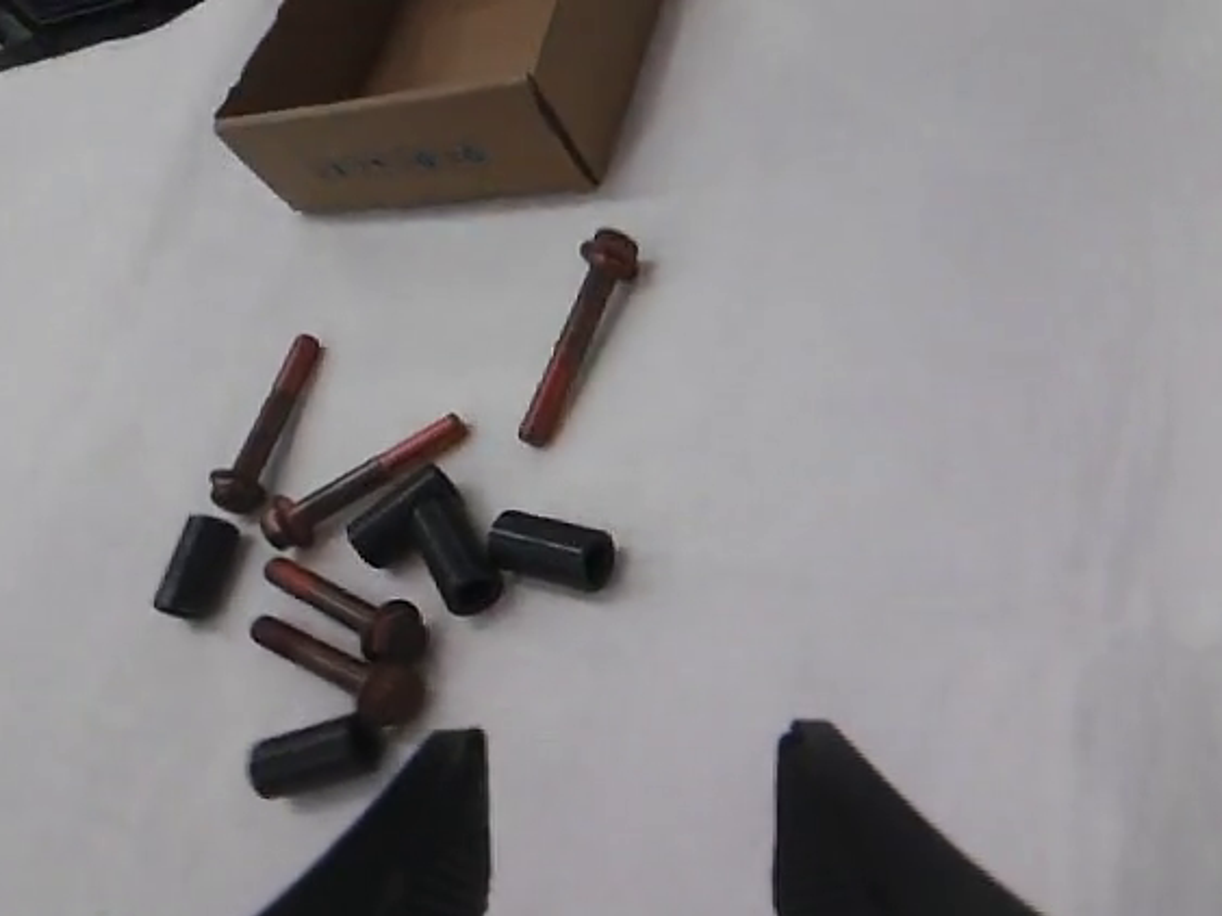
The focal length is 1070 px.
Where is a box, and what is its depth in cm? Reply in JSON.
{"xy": [380, 159], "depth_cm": 37.0}
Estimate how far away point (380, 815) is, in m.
0.095
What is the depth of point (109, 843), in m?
0.312
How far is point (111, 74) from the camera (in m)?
0.527
